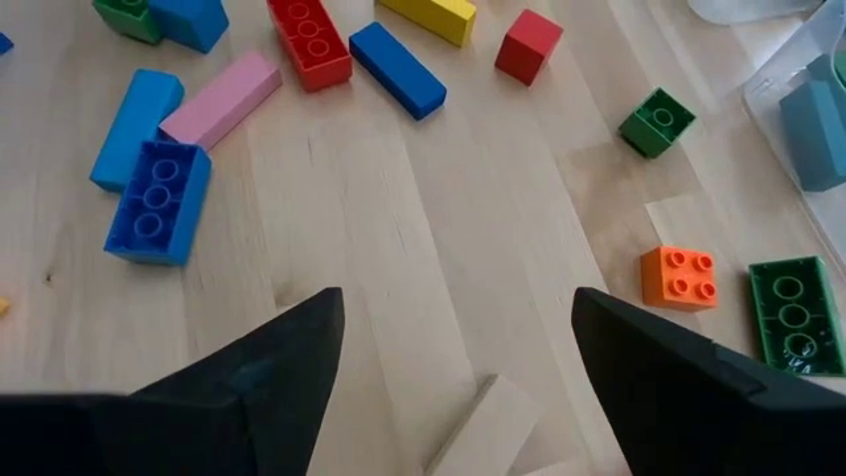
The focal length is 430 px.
What's the depth to the blue brick seen at x=156, y=198, in centimetres? No need to be exact. Answer: 23 cm
If you measured the pink bar seen at x=222, y=101 with a tape, what would you get along its longest side, in centimetres? No need to be exact. Answer: 7 cm
What length does the blue brick seen at x=156, y=198 have, in centimetres? No need to be exact. Answer: 7 cm
Give the 3D distance separating the pink bar seen at x=222, y=101 and the blue brick seen at x=156, y=198. Report lengths in centimetres. No need to be exact. Answer: 7 cm
